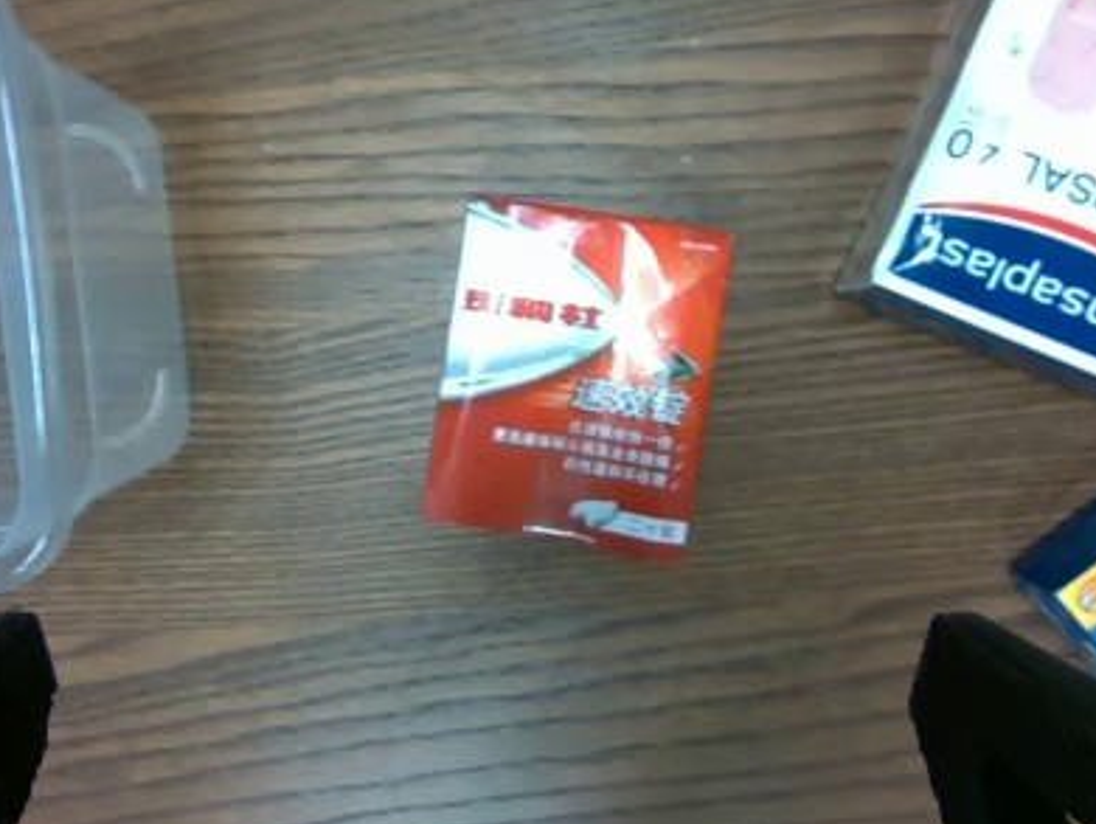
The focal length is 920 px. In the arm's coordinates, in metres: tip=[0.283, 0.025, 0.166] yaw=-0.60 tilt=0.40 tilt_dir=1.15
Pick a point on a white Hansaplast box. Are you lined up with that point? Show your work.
White Hansaplast box: pixel (1080, 150)
Where the gripper would land: (512, 445)
Gap right in the image ≈ 0.137 m
Gap up in the image ≈ 0.076 m
Image right, in the arm's axes = (cos(yaw), sin(yaw)) = (cos(-0.60), sin(-0.60)) = (0.825, -0.565)
Image up, in the arm's axes = (-sin(yaw), cos(yaw)) = (0.565, 0.825)
Move = gap right × image right + gap up × image up = 0.137 × (0.825, -0.565) + 0.076 × (0.565, 0.825) = (0.156, -0.015) m
New position = tip + move = (0.283, 0.025) + (0.156, -0.015) = (0.439, 0.010) m
Length of the move = √(0.156² + (-0.015)²) = 0.157 m
Lined up (within 0.02 m)? 0.157 ≥ 0.02, so no
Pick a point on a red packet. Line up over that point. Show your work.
Red packet: pixel (580, 378)
Where the gripper would land: (512, 445)
Gap right in the image ≈ 0.018 m
Gap up in the image ≈ 0.018 m
Image right, in the arm's axes = (cos(yaw), sin(yaw)) = (cos(-0.60), sin(-0.60)) = (0.825, -0.565)
Image up, in the arm's axes = (-sin(yaw), cos(yaw)) = (0.565, 0.825)
Move = gap right × image right + gap up × image up = 0.018 × (0.825, -0.565) + 0.018 × (0.565, 0.825) = (0.025, 0.005) m
New position = tip + move = (0.283, 0.025) + (0.025, 0.005) = (0.308, 0.030) m
Length of the move = √(0.025² + 0.005²) = 0.025 m
Already lined up (within 0.02 m)? 0.025 ≥ 0.02, so no
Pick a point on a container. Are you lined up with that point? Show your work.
Container: pixel (96, 392)
Where the gripper would land: (512, 445)
Gap right in the image ≈ -0.096 m
Gap up in the image ≈ 0.015 m
Image right, in the arm's axes = (cos(yaw), sin(yaw)) = (cos(-0.60), sin(-0.60)) = (0.825, -0.565)
Image up, in the arm's axes = (-sin(yaw), cos(yaw)) = (0.565, 0.825)
Move = gap right × image right + gap up × image up = -0.096 × (0.825, -0.565) + 0.015 × (0.565, 0.825) = (-0.071, 0.067) m
New position = tip + move = (0.283, 0.025) + (-0.071, 0.067) = (0.212, 0.092) m
Length of the move = √((-0.071)² + 0.067²) = 0.098 m
Lined up (within 0.02 m)? 0.098 ≥ 0.02, so no
